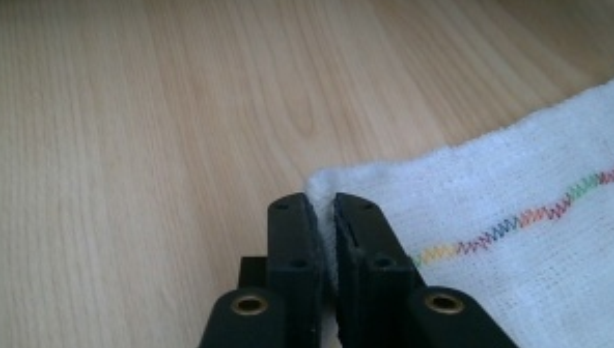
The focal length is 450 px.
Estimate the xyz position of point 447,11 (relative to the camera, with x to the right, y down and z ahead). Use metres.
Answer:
(0.060, -0.070, 0.201)

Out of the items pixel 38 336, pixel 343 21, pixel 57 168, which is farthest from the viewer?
pixel 343 21

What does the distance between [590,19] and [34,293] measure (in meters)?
0.245

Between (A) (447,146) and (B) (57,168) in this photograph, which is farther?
(A) (447,146)

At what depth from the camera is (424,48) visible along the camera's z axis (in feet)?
0.615

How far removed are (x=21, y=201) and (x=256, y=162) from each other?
0.072 m

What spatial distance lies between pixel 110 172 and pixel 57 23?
7.0 cm

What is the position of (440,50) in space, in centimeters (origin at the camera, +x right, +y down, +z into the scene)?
(5.4, -5.0, 18.8)

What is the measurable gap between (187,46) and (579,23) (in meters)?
0.171

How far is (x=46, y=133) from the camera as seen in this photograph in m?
0.143

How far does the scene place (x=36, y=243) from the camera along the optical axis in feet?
0.410

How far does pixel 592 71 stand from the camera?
0.195m

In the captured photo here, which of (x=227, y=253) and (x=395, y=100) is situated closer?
(x=227, y=253)

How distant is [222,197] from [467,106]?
0.099 m

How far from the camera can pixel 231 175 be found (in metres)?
0.146

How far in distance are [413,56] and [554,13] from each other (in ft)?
0.254

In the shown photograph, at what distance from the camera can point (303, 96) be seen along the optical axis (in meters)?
0.166

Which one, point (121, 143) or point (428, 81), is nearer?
point (121, 143)

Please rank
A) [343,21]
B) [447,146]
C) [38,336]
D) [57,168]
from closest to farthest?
[38,336] → [57,168] → [447,146] → [343,21]

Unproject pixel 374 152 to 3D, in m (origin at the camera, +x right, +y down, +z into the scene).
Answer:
(0.023, -0.007, 0.158)

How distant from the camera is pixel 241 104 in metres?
0.160

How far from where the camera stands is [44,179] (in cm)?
13.5

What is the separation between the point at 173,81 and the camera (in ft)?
0.528
